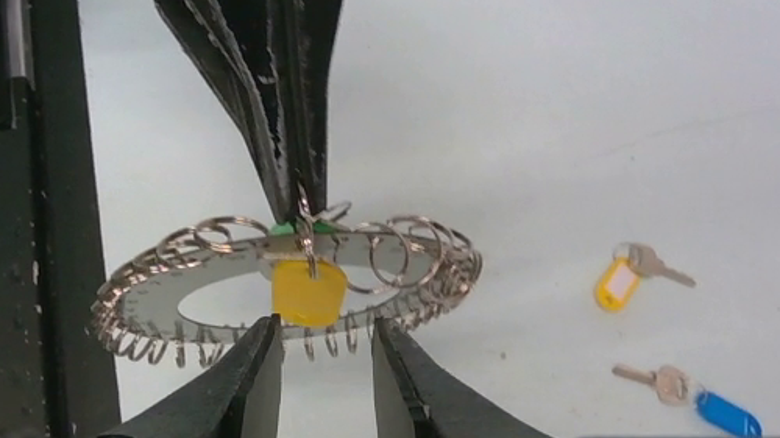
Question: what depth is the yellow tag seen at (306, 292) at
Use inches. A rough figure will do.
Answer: 7 inches

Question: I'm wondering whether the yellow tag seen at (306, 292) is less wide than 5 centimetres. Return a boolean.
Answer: true

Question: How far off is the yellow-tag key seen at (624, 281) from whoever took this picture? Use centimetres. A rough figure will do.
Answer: 43 centimetres

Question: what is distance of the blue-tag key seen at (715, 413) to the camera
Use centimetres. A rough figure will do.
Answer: 40 centimetres

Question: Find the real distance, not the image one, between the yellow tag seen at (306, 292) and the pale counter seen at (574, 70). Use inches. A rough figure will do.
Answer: 16 inches

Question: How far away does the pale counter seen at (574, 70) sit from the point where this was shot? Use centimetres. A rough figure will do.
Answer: 49 centimetres

